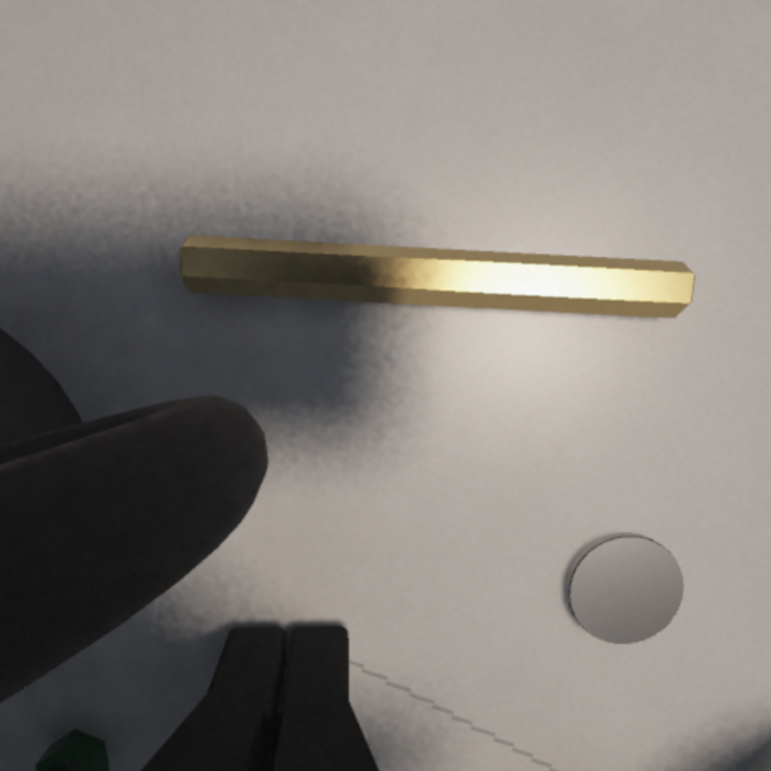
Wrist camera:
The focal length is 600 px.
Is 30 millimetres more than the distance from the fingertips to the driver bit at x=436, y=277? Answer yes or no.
No.

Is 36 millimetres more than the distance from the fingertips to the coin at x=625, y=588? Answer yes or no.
No.

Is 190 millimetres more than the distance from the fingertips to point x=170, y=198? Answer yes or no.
Yes.

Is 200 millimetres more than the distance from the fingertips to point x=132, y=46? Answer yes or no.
Yes.

